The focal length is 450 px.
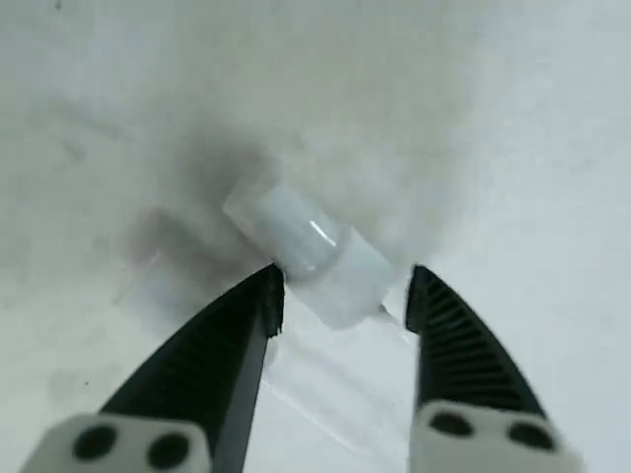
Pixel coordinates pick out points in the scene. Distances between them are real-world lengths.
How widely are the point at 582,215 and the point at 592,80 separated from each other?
0.135 feet

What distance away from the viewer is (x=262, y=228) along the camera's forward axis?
0.129 meters

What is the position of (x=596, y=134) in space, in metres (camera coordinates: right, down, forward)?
(0.082, -0.027, 0.129)

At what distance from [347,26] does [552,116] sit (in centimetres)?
6.3

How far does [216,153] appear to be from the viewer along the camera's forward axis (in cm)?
11.9

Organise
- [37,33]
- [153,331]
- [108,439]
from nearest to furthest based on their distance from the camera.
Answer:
1. [108,439]
2. [37,33]
3. [153,331]

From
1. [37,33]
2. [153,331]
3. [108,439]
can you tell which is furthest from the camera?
[153,331]

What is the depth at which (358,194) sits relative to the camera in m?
0.129

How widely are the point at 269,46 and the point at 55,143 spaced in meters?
0.059

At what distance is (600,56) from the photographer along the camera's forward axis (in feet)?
0.392

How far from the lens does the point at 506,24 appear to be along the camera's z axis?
11.3 centimetres

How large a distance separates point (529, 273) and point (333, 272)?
0.066m

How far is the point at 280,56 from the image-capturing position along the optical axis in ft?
0.364

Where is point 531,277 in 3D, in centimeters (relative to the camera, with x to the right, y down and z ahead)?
(7.4, 1.6, 14.9)

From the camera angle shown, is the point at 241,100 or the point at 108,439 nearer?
the point at 108,439

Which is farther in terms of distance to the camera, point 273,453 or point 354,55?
point 273,453

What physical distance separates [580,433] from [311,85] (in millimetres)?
181

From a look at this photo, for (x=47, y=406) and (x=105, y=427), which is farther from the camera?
(x=47, y=406)

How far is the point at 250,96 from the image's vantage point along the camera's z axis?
114 millimetres

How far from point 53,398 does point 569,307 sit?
0.178m

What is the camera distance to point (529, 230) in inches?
5.54

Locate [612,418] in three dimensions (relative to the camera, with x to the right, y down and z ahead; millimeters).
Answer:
(126, 78, 185)

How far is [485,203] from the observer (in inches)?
5.32
